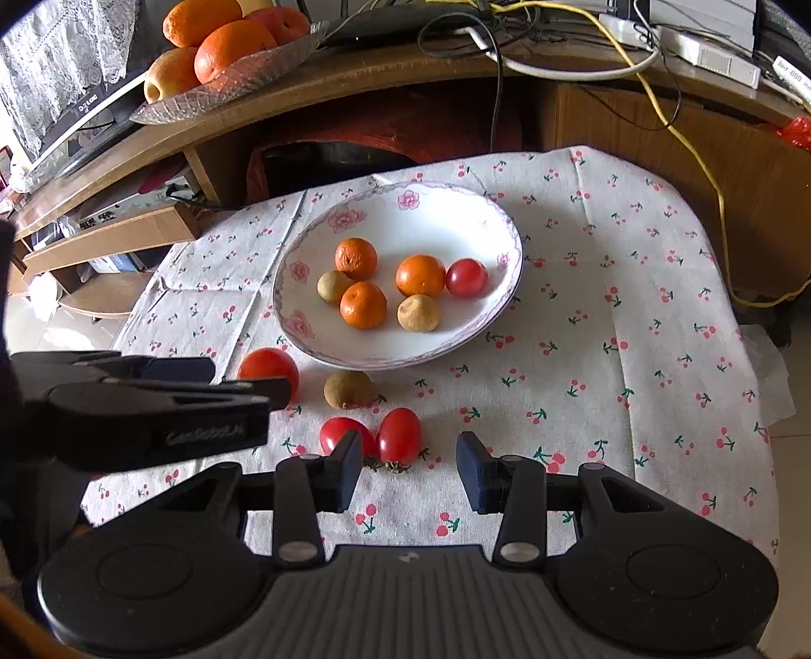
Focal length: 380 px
<question>To slide the red fruit at pixel (266, 362) to the nearest side edge of the photo, which way should it move, left or right?</question>
<answer>Left</answer>
<question>If this photo were flipped top-to-bottom, on which side of centre would the cherry-print cloth at pixel (615, 358) be: right or left?</question>
<answer>Right</answer>
<question>If a laser pointer's dot moved from the red fruit at pixel (266, 362) to the small red tomato at pixel (466, 280) on a screen displaying this picture, would it travel left or right?</question>
<answer>Right</answer>
